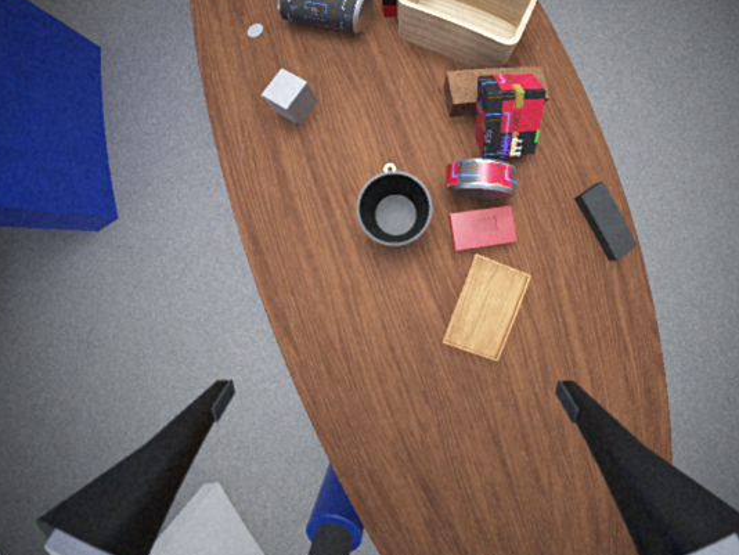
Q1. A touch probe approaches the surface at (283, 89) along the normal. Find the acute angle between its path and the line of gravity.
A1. 0°

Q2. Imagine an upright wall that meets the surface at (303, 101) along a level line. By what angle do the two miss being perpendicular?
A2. 90°

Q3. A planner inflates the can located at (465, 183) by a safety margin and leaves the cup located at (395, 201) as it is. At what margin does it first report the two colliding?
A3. 3cm

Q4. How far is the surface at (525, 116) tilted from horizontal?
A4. 54°

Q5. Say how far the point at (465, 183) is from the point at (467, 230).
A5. 7cm

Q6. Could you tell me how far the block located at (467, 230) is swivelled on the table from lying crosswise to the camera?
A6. 9°

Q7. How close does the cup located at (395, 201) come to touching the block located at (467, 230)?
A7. 3cm

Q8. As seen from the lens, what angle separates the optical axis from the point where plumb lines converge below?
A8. 6°

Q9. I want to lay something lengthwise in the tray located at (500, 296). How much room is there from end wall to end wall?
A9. 12cm

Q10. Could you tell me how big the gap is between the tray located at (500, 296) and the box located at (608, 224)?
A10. 11cm

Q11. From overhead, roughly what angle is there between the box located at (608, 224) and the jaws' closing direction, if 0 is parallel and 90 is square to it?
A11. 57°

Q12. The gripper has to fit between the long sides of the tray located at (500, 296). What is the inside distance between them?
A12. 7cm

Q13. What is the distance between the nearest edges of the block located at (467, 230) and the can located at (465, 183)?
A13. 1cm

